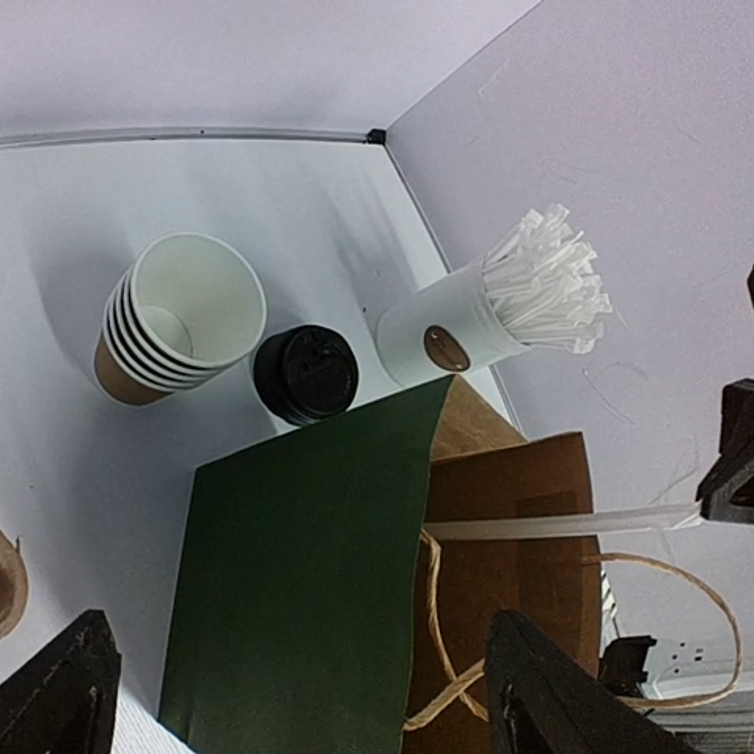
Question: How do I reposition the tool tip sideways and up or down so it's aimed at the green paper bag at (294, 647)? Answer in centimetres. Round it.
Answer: 1 to the left and 12 down

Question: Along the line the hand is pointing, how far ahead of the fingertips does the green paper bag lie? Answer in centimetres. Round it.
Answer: 8

